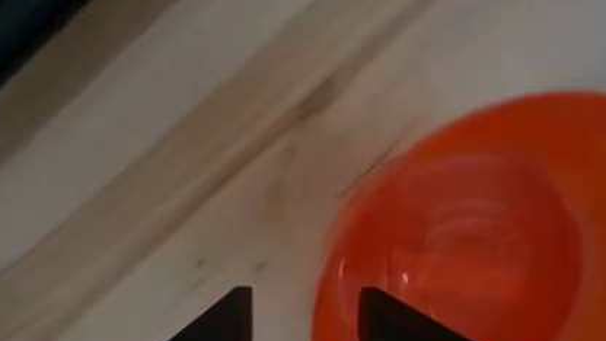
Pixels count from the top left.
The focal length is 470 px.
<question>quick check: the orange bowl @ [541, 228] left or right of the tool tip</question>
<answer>right</answer>
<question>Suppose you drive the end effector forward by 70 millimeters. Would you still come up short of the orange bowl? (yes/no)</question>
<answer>no</answer>
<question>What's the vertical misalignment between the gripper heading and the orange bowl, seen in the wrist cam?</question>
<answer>up by 6 millimeters</answer>
